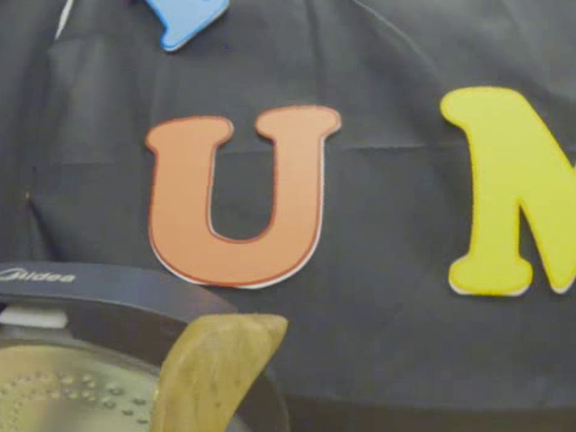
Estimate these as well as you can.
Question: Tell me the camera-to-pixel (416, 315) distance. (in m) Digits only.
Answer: 0.516

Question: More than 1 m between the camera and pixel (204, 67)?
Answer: no

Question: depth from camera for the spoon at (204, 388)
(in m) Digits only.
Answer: 0.089

